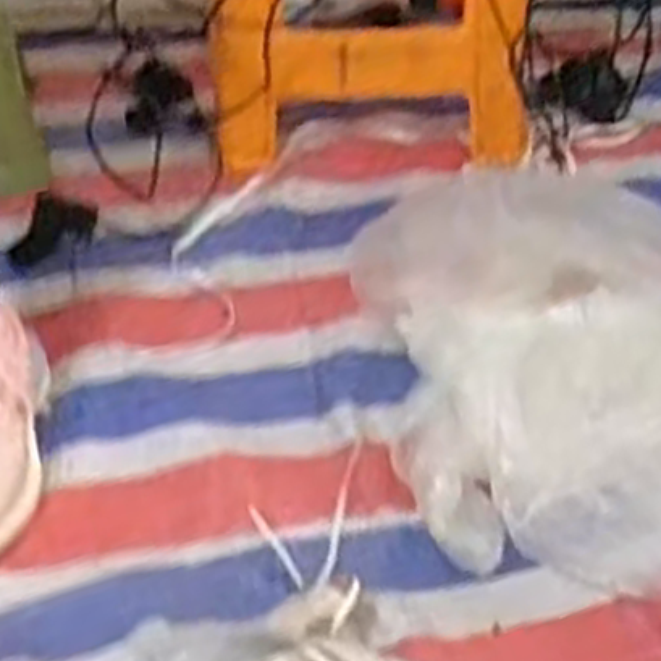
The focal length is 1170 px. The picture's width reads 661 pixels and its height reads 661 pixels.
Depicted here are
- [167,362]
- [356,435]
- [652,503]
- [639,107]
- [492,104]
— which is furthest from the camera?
[639,107]

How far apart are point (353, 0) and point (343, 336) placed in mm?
587

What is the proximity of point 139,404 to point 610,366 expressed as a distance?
17.18 inches

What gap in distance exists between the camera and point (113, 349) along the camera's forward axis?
1.163 meters

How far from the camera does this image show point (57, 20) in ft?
4.791

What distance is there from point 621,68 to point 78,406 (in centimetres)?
76.8

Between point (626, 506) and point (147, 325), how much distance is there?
513mm

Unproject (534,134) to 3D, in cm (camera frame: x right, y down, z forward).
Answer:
(23.2, -22.0, 134.0)

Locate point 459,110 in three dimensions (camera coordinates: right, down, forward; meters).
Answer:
(0.148, -0.249, 1.350)

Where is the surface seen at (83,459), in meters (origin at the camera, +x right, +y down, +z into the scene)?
(-0.224, 0.118, 1.073)

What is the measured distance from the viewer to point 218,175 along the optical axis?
52.37 inches

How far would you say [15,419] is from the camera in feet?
3.385

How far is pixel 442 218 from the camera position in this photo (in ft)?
3.656

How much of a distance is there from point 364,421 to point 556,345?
0.618 ft

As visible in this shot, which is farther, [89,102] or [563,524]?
[89,102]

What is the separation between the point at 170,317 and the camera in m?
1.189

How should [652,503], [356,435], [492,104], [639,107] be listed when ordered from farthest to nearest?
[639,107] → [492,104] → [356,435] → [652,503]

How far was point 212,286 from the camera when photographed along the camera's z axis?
1.219 meters

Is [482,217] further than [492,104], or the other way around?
[492,104]

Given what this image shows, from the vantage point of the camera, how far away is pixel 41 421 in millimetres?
1080

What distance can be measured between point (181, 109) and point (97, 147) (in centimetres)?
10.7

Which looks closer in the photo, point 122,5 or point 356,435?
point 356,435

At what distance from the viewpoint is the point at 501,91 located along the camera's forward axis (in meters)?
1.307
